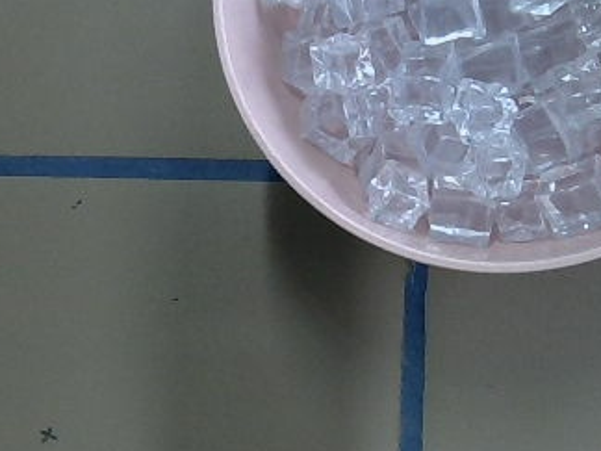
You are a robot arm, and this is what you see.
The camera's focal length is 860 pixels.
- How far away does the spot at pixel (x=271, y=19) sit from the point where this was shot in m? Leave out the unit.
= 0.342
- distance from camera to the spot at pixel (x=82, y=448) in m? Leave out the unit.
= 0.401
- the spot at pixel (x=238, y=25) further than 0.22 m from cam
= Yes
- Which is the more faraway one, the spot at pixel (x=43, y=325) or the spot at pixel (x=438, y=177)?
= spot at pixel (x=43, y=325)
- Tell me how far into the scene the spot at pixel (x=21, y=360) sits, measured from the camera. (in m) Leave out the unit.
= 0.410
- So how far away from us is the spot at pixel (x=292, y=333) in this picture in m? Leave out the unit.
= 0.392
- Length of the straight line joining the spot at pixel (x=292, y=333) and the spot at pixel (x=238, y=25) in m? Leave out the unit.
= 0.143
